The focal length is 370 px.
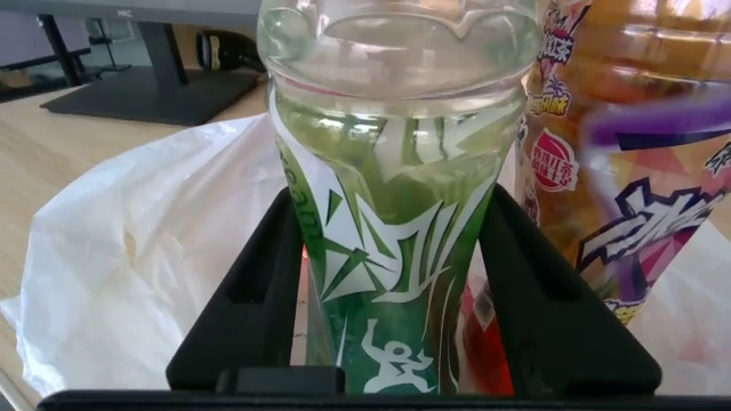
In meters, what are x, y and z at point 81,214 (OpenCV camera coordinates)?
(-0.140, 0.005, 0.182)

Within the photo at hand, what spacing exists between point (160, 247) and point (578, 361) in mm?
209

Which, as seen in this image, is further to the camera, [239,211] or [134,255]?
[239,211]

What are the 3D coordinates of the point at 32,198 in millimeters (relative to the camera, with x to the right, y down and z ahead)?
(-278, -6, 308)

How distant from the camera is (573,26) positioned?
0.302 feet

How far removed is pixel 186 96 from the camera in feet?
1.665

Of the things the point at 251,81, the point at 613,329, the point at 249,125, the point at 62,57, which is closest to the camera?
the point at 613,329

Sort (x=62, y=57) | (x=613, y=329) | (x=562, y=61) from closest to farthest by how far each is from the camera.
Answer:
(x=613, y=329)
(x=562, y=61)
(x=62, y=57)

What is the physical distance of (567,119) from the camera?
0.101 m

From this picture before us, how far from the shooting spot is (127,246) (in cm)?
19.4

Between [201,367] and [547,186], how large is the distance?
0.338ft

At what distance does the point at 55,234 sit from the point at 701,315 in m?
0.340

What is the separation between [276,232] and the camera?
9.8 cm

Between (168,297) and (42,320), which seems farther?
(168,297)

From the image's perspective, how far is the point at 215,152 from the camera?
0.740 ft

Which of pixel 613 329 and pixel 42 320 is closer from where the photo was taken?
pixel 613 329

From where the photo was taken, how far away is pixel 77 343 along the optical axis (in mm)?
148

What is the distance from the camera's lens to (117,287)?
0.174m

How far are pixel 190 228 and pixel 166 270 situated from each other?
28 mm

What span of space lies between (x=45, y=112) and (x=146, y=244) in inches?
16.88

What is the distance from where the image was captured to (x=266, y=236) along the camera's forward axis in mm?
96

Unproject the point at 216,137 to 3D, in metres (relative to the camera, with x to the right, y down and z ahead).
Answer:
(-0.090, -0.040, 0.224)

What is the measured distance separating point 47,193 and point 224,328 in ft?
1.138
